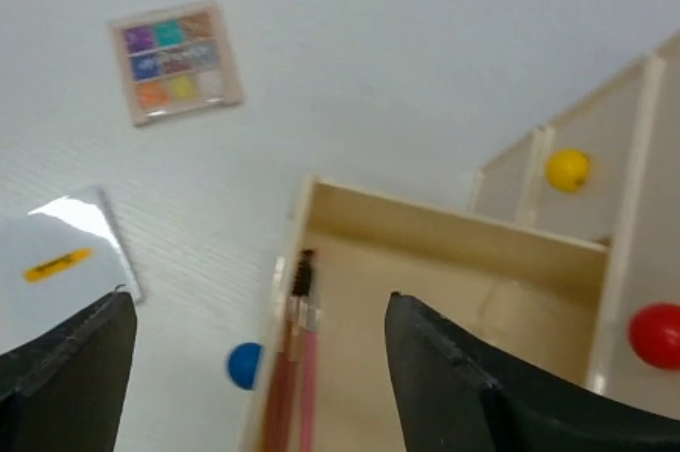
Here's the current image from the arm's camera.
Only counting the approach direction, the drawer seen at (523, 288) is forward of the fingertip plane by 81 mm.
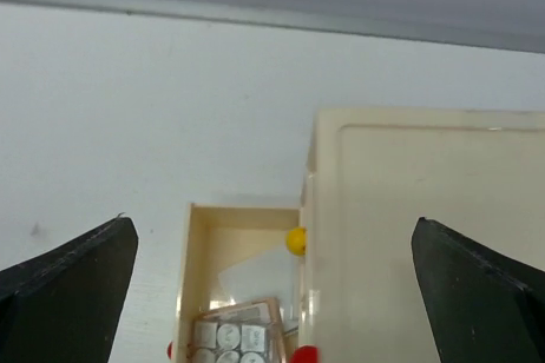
Only counting the approach direction, the drawer seen at (223, 235) is forward of the fingertip plane by 152 mm.
